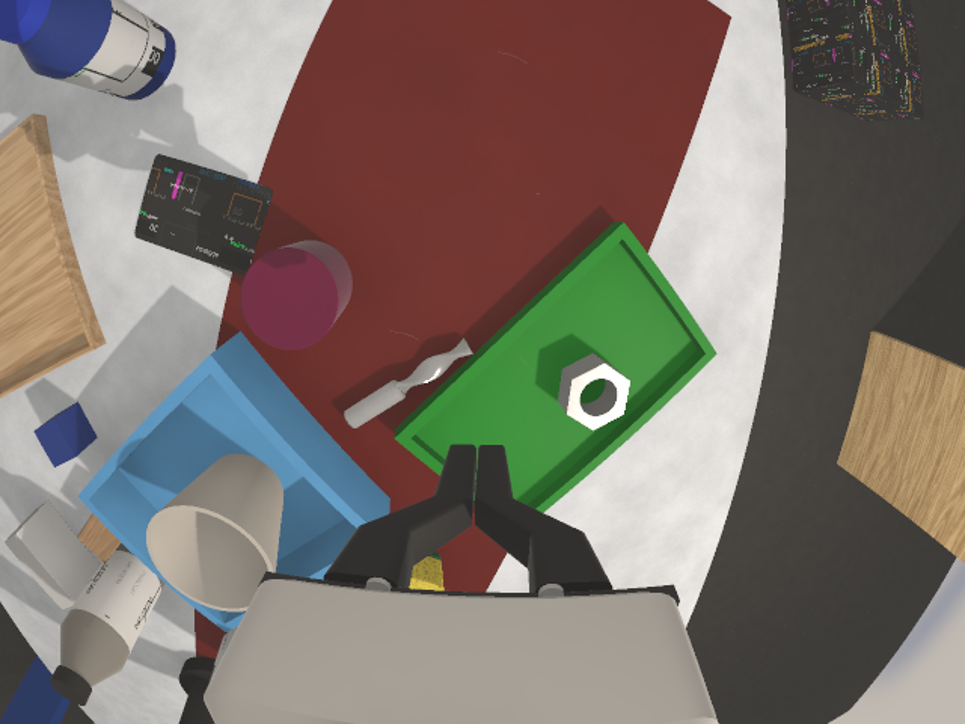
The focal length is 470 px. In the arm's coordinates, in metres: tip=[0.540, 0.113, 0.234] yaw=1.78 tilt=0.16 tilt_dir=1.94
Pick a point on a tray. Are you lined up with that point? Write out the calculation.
Tray: at (533, 356)
Where the gripper would land: (449, 343)
Offset right in the picture ≈ 0.051 m
Offset up in the picture ≈ -0.009 m
Picture right, in the arm's axes = (cos(yaw), sin(yaw)) = (cos(1.78), sin(1.78)) = (-0.208, 0.978)
Picture up, in the arm's axes = (-sin(yaw), cos(yaw)) = (-0.978, -0.208)
Move = offset right × picture right + offset up × picture up = 0.051 × (-0.208, 0.978) + (-0.009) × (-0.978, -0.208) = (-0.002, 0.052) m
New position = tip + move = (0.540, 0.113) + (-0.002, 0.052) = (0.538, 0.165) m
Distance to move = √((-0.002)² + 0.052²) = 0.052 m
Lined up (within 0.02 m)? 0.052 ≥ 0.02, so no
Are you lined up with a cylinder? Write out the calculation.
Cylinder: at (296, 293)
Where the gripper would land: (449, 343)
Offset right in the picture ≈ -0.076 m
Offset up in the picture ≈ 0.043 m
Picture right, in the arm's axes = (cos(yaw), sin(yaw)) = (cos(1.78), sin(1.78)) = (-0.208, 0.978)
Picture up, in the arm's axes = (-sin(yaw), cos(yaw)) = (-0.978, -0.208)
Move = offset right × picture right + offset up × picture up = -0.076 × (-0.208, 0.978) + 0.043 × (-0.978, -0.208) = (-0.026, -0.083) m
New position = tip + move = (0.540, 0.113) + (-0.026, -0.083) = (0.514, 0.030) m
Distance to move = √((-0.026)² + (-0.083)²) = 0.087 m
Lined up (within 0.02 m)? 0.087 ≥ 0.02, so no
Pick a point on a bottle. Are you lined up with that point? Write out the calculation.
Bottle: at (91, 44)
Where the gripper would land: (449, 343)
Offset right in the picture ≈ -0.174 m
Offset up in the picture ≈ 0.177 m
Picture right, in the arm's axes = (cos(yaw), sin(yaw)) = (cos(1.78), sin(1.78)) = (-0.208, 0.978)
Picture up, in the arm's axes = (-sin(yaw), cos(yaw)) = (-0.978, -0.208)
Move = offset right × picture right + offset up × picture up = -0.174 × (-0.208, 0.978) + 0.177 × (-0.978, -0.208) = (-0.137, -0.207) m
New position = tip + move = (0.540, 0.113) + (-0.137, -0.207) = (0.403, -0.094) m
Distance to move = √((-0.137)² + (-0.207)²) = 0.248 m
Lined up (within 0.02 m)? 0.248 ≥ 0.02, so no
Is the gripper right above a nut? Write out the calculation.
Nut: at (603, 403)
Where the gripper would land: (449, 343)
Offset right in the picture ≈ 0.097 m
Offset up in the picture ≈ -0.039 m
Picture right, in the arm's axes = (cos(yaw), sin(yaw)) = (cos(1.78), sin(1.78)) = (-0.208, 0.978)
Picture up, in the arm's axes = (-sin(yaw), cos(yaw)) = (-0.978, -0.208)
Move = offset right × picture right + offset up × picture up = 0.097 × (-0.208, 0.978) + (-0.039) × (-0.978, -0.208) = (0.018, 0.103) m
New position = tip + move = (0.540, 0.113) + (0.018, 0.103) = (0.558, 0.216) m
Distance to move = √(0.018² + 0.103²) = 0.105 m
Lined up (within 0.02 m)? 0.105 ≥ 0.02, so no
